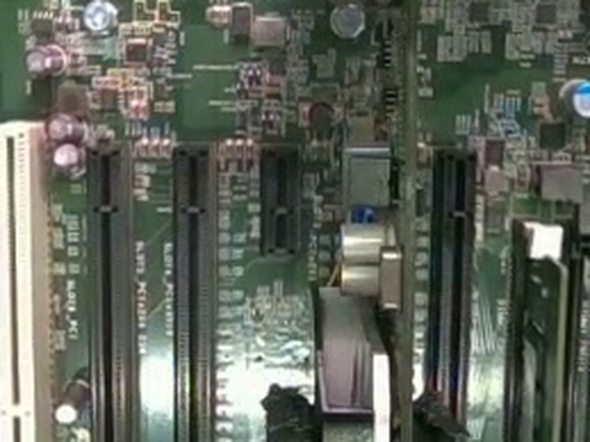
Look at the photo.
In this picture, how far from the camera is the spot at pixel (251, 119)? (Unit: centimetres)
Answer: 21.3 centimetres
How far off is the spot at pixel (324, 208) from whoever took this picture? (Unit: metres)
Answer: 0.217 metres
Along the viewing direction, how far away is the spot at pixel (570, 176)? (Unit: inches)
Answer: 8.3 inches
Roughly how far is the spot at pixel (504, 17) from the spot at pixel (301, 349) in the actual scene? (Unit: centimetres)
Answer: 9.4 centimetres
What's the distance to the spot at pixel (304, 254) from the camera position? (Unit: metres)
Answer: 0.219 metres
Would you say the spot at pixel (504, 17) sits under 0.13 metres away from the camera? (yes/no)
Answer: No
